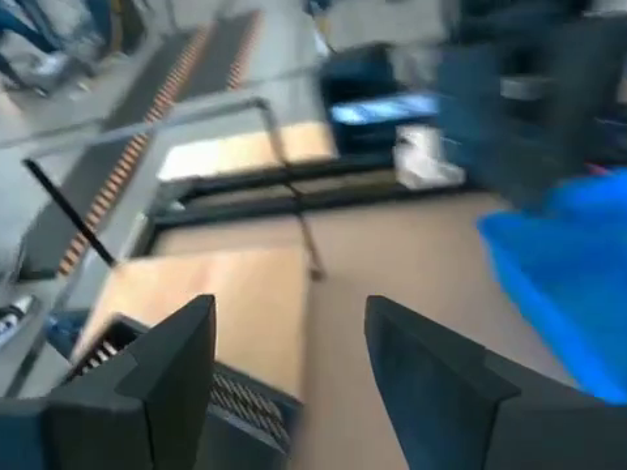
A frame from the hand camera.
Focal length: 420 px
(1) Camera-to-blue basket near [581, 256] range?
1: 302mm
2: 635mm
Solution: 1
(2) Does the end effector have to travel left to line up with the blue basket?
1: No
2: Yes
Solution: 1
